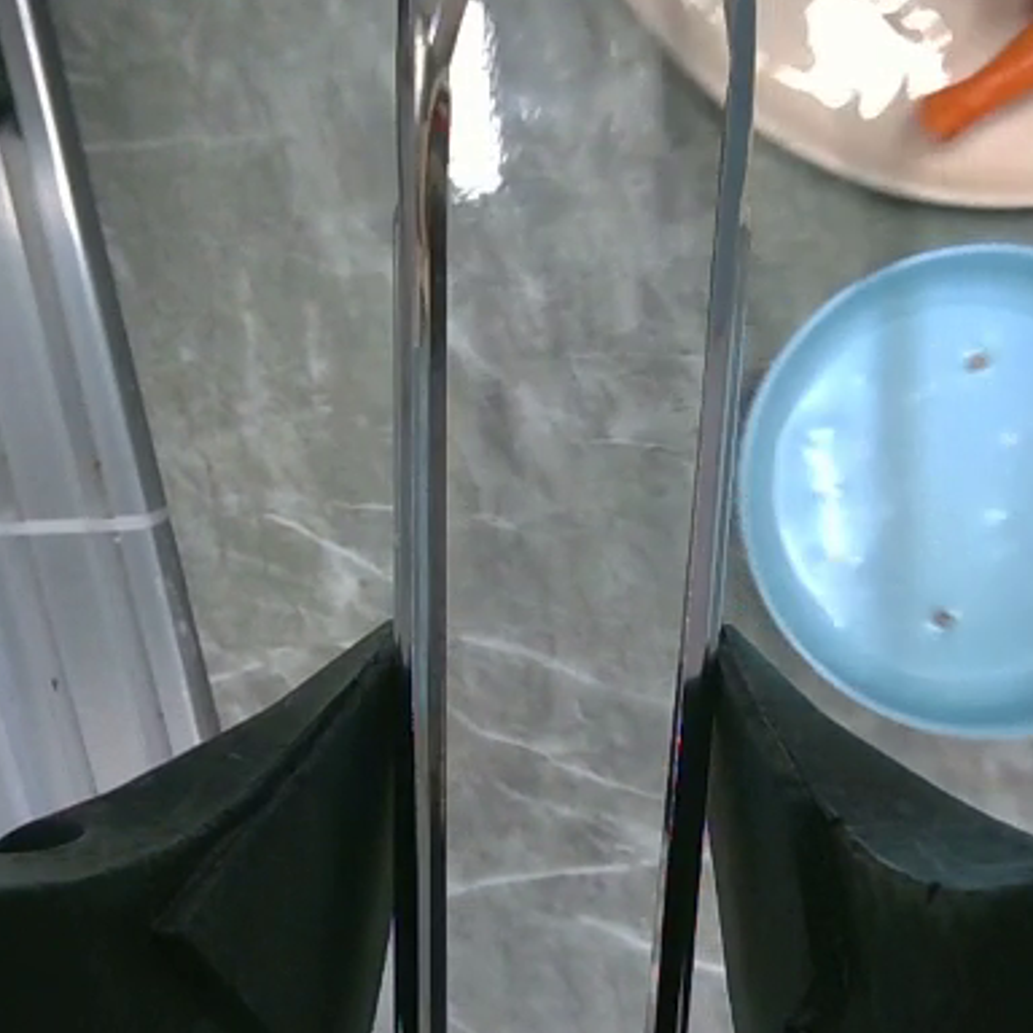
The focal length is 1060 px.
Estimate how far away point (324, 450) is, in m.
0.294
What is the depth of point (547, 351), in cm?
27.8
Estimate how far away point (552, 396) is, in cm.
28.2
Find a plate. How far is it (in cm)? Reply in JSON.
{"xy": [878, 14], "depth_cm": 23.7}
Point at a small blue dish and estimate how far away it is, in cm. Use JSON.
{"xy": [996, 477], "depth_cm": 26.1}
